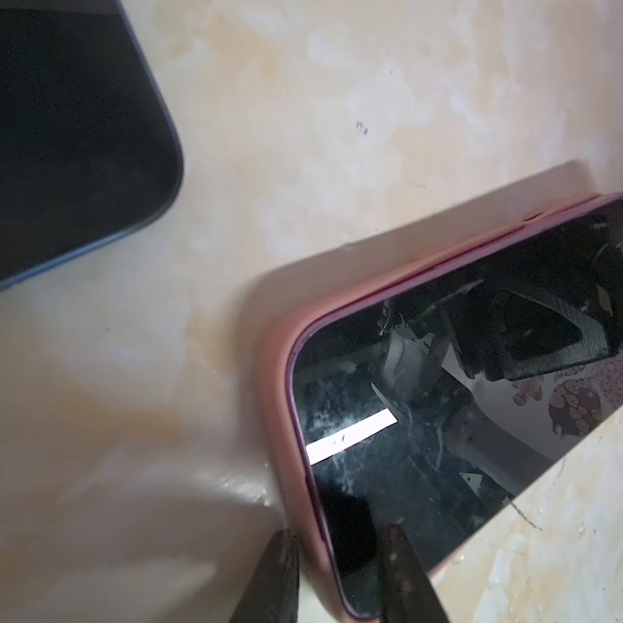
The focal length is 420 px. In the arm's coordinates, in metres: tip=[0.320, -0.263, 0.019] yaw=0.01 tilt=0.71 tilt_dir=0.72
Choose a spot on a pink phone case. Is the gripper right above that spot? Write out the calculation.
Pink phone case: pixel (279, 415)
Going straight down, the gripper lands at: (331, 560)
Error right in the picture ≈ -0.013 m
Error up in the picture ≈ 0.032 m
Picture right, in the arm's axes = (cos(yaw), sin(yaw)) = (cos(0.01), sin(0.01)) = (1.000, 0.010)
Picture up, in the arm's axes = (-sin(yaw), cos(yaw)) = (-0.010, 1.000)
Move = error right × picture right + error up × picture up = -0.013 × (1.000, 0.010) + 0.032 × (-0.010, 1.000) = (-0.013, 0.032) m
New position = tip + move = (0.320, -0.263) + (-0.013, 0.032) = (0.307, -0.231) m
Length of the move = √((-0.013)² + 0.032²) = 0.035 m
Lined up (within 0.02 m)? 0.035 ≥ 0.02, so no
